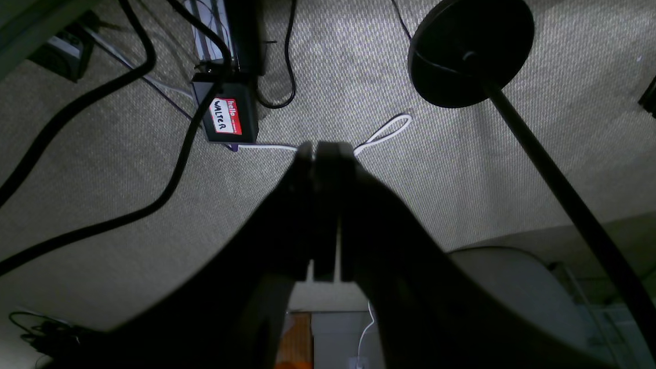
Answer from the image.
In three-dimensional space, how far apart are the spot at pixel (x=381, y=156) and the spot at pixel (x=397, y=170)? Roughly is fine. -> 0.05 metres.
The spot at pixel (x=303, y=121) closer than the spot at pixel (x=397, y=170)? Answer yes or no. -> Yes.
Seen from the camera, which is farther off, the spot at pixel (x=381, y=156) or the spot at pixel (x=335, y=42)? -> The spot at pixel (x=381, y=156).
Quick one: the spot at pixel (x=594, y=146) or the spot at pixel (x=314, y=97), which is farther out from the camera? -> The spot at pixel (x=594, y=146).
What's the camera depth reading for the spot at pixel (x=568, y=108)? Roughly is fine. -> 0.59 metres.
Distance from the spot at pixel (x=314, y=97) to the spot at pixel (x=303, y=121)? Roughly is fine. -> 0.05 metres.
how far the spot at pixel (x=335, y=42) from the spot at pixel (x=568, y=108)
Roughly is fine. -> 0.46 metres.
